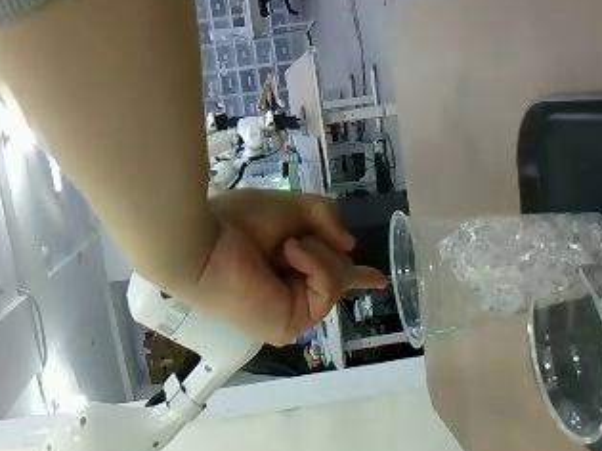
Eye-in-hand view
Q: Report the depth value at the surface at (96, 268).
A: 225.0 in
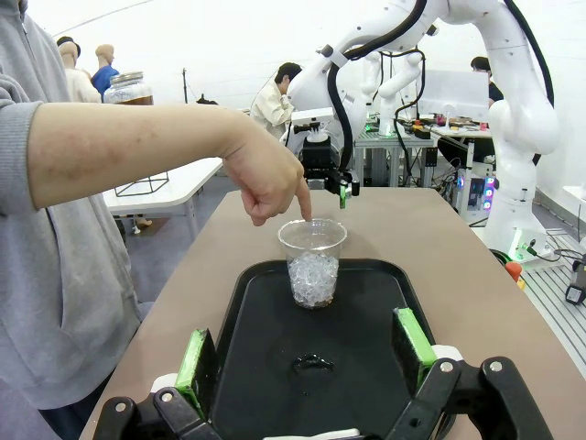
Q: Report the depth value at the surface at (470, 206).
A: 100.8 in
